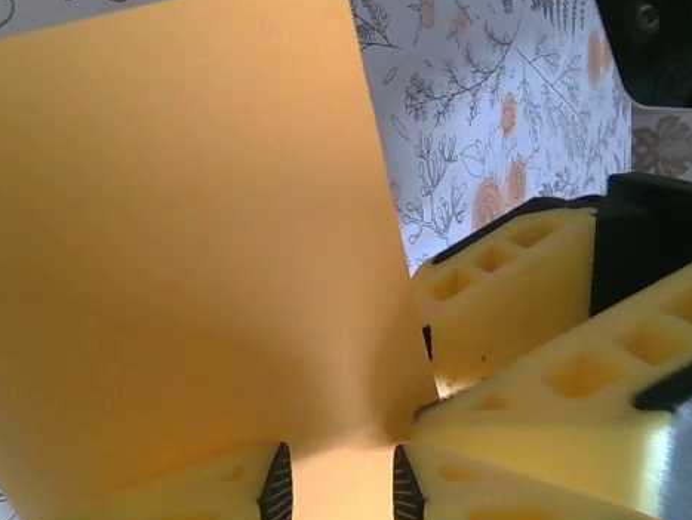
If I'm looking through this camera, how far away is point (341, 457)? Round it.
10 cm
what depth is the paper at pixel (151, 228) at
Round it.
8 cm
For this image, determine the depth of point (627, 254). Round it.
14 cm
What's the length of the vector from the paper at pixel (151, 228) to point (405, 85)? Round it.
15 cm
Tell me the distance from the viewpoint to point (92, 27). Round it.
7 cm
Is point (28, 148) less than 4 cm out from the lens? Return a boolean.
false
